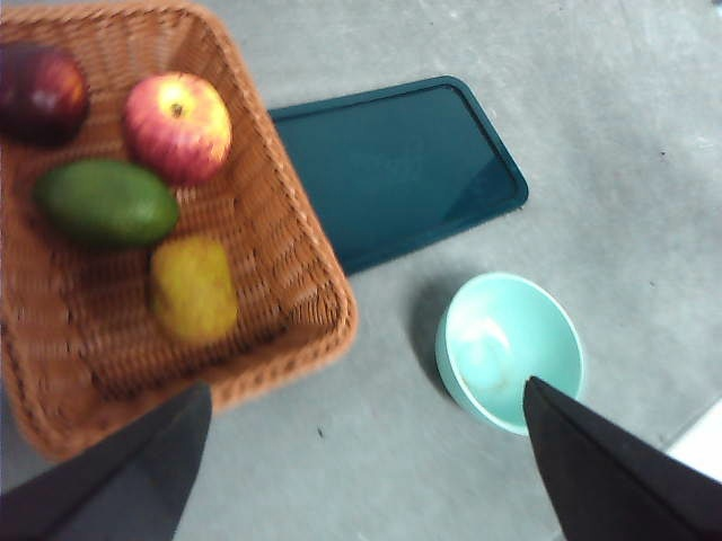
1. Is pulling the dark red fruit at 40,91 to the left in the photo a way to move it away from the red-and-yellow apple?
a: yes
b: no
a
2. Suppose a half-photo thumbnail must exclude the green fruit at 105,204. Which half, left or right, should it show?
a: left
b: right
b
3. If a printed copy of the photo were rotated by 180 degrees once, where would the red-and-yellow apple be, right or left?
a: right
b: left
a
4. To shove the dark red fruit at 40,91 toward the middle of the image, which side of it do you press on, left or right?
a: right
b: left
b
